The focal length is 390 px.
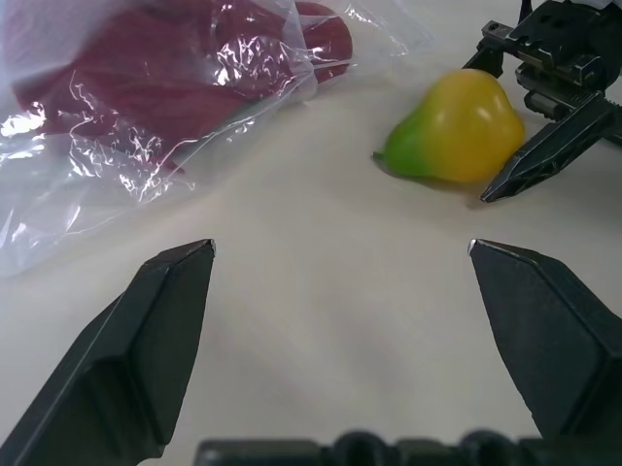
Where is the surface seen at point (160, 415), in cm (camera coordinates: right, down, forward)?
(-2.7, 3.3, 6.9)

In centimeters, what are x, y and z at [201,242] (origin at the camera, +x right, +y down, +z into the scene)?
(-2.9, 0.2, 10.1)

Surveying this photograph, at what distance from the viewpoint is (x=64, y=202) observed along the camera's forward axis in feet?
0.641

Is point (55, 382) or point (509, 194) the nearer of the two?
point (55, 382)

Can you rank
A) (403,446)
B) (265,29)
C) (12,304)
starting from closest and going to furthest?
(403,446) → (12,304) → (265,29)

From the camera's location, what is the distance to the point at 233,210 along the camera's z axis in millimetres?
213

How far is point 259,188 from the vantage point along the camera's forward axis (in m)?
0.224

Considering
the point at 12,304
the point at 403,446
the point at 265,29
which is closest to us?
the point at 403,446

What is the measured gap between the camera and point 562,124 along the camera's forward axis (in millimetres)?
197

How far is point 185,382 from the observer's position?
0.262 ft

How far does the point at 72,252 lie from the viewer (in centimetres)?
18.4

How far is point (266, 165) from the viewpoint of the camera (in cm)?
23.6

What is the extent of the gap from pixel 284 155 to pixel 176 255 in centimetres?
16.8

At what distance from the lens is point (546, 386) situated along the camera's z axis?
7.1cm

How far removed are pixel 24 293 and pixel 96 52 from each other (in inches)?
4.82

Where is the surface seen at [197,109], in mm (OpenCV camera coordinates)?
(-63, -70, 213)

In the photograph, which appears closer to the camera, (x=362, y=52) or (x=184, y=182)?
(x=184, y=182)

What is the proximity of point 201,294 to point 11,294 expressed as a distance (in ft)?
0.447

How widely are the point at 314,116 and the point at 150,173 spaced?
0.118m

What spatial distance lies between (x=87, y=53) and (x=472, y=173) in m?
0.215

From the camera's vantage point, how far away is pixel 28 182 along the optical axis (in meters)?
0.190

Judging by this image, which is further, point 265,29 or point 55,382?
point 265,29

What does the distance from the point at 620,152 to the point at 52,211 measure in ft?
1.103
